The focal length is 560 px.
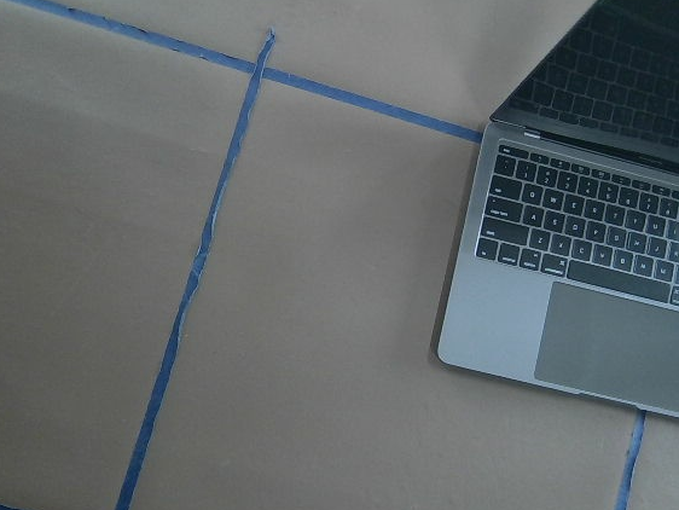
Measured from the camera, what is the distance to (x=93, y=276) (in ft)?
1.504

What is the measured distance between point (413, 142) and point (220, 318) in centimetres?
22.3

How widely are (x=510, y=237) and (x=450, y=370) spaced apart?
0.411 ft

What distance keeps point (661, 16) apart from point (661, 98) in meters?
0.106

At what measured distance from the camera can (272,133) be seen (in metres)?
0.482

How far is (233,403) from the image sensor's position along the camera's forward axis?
45.4 centimetres

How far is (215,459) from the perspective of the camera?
0.448 m

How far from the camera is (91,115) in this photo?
0.474 m

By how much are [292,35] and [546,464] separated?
426 mm

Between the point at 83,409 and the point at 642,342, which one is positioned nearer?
the point at 83,409

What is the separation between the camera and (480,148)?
493 millimetres

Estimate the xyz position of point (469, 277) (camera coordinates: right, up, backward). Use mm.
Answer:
(111, -19, -475)

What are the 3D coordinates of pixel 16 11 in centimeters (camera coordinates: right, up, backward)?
(-27.1, 20.4, -48.0)

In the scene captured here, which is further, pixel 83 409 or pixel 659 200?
pixel 659 200

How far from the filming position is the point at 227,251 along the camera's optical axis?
18.43 inches

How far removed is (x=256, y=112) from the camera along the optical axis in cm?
48.4

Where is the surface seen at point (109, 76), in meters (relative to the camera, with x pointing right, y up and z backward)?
(-0.193, 0.149, -0.479)

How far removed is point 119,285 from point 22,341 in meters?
0.085

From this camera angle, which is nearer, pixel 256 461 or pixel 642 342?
pixel 256 461

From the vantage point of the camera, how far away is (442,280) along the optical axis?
47.8cm

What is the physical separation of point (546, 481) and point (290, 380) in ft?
0.759
